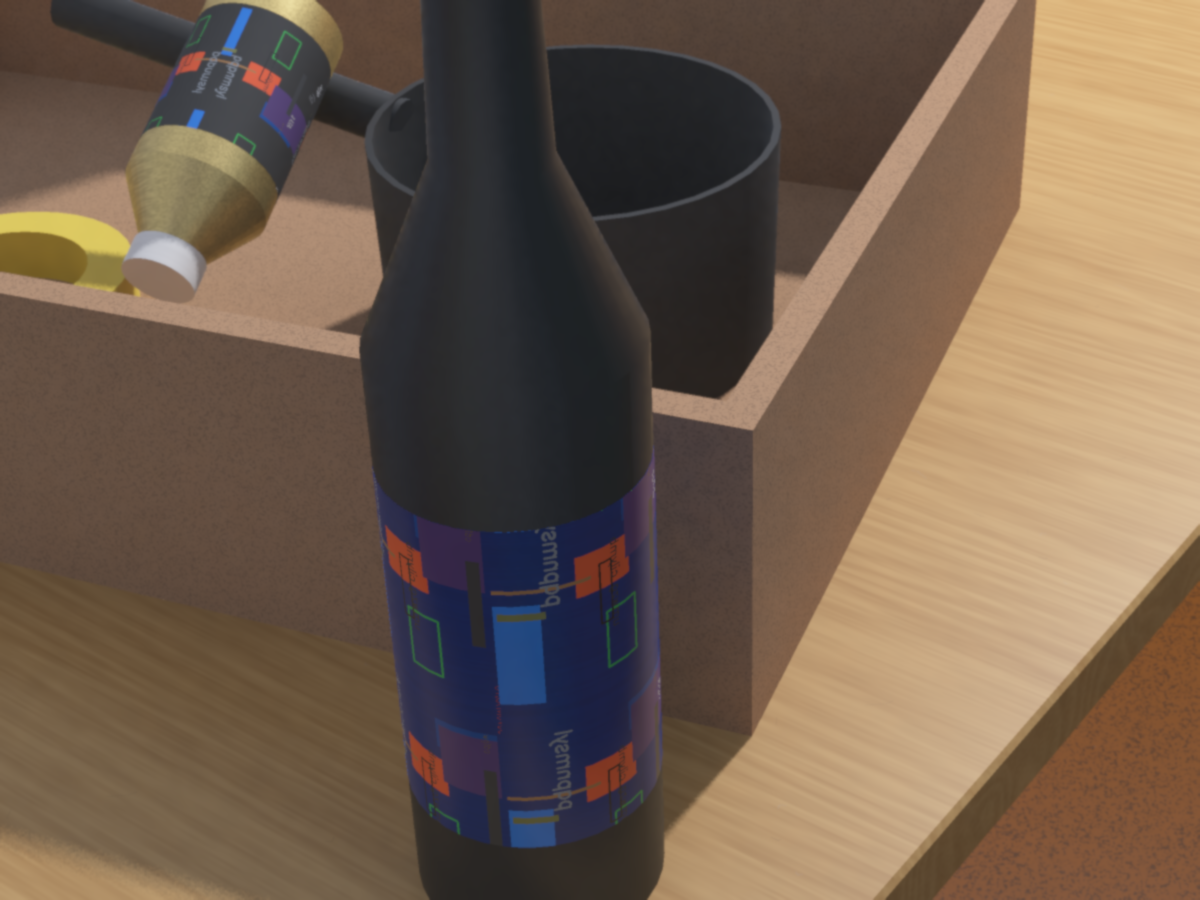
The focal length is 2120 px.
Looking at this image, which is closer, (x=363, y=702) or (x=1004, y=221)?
(x=363, y=702)

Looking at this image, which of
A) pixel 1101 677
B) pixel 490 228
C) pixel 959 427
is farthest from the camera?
pixel 959 427

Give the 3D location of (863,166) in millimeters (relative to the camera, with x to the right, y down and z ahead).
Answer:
(125, -135, 1010)

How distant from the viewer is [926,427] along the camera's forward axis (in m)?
0.85

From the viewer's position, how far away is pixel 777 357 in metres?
0.67

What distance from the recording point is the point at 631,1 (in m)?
1.01

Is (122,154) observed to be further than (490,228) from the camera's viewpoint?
Yes

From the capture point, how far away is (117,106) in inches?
44.65

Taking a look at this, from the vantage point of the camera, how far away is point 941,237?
2.768 feet

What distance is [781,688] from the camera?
71.8cm

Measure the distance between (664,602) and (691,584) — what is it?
1.3cm

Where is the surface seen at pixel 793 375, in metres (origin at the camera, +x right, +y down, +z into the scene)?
(0.061, -0.023, 0.665)

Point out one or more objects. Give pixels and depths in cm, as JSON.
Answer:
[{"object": "bottle", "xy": [224, 137], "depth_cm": 82.2}]

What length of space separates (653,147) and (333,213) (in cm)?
16.7

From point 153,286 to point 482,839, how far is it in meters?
0.32

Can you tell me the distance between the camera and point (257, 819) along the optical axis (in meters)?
0.67

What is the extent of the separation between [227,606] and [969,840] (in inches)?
10.76

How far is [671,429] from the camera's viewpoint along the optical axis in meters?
0.64
